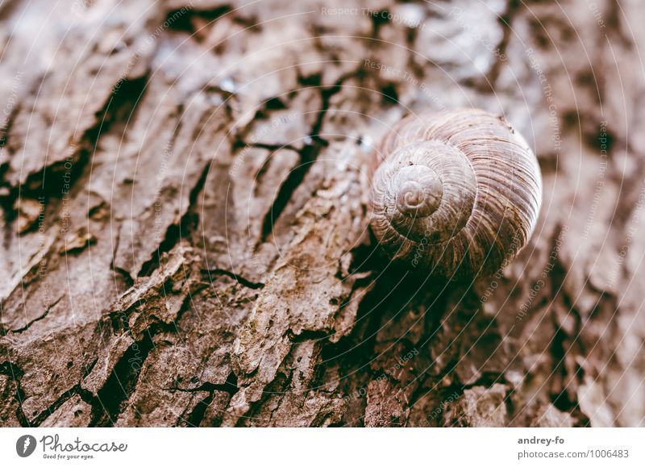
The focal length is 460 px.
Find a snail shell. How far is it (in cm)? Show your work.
Position in the image: (454, 193)
Opposite edges: (372, 198), (541, 189)
Span in pixels = √((541 − 372)² + (198 − 189)²) = 169 px
True span ≈ 3.6 cm
Depth = focal length × true span ÷ span in pixels = 460 × 3.6 ÷ 169 = 9.8 cm
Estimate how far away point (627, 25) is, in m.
0.131
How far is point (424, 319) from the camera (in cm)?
11.2
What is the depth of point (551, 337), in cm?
12.1
